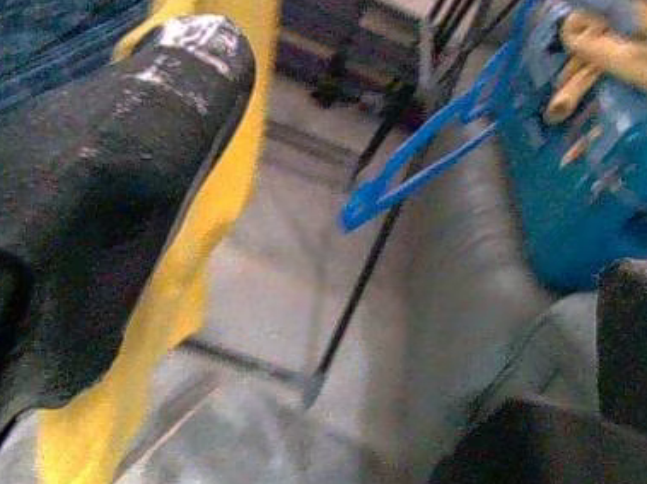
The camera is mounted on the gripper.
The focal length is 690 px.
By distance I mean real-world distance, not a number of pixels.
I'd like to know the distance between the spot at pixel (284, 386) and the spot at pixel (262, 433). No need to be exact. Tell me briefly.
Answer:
approx 4 inches
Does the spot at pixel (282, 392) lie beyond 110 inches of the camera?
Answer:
no
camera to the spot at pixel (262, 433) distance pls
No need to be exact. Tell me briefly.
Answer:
Close to 42 inches.
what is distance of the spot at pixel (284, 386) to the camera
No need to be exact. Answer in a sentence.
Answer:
I'd estimate 45 inches.
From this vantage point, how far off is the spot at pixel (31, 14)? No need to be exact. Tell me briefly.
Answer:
Approximately 17 inches.
